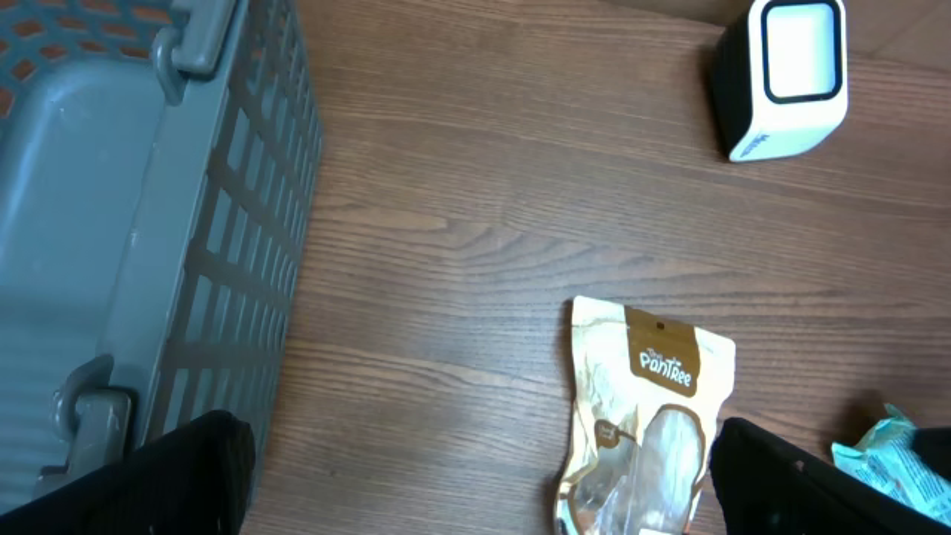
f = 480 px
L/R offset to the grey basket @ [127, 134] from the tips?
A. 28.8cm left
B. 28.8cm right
A
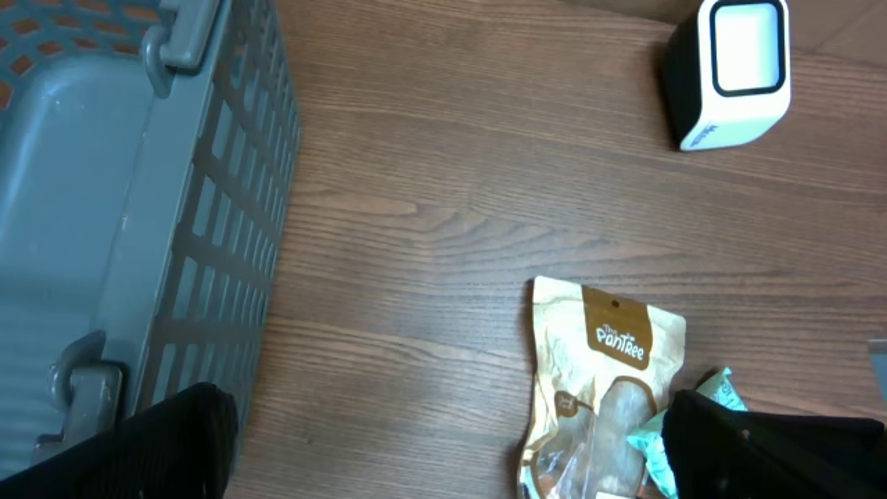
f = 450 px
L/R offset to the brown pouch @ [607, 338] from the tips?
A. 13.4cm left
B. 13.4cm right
B
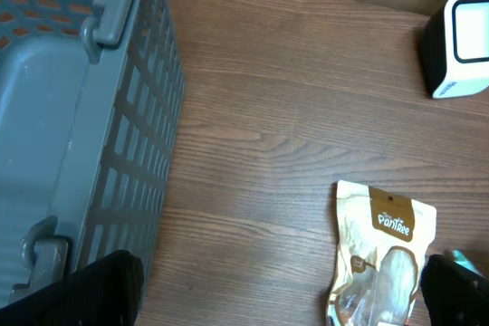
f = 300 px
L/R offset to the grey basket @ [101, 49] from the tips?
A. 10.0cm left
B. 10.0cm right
A
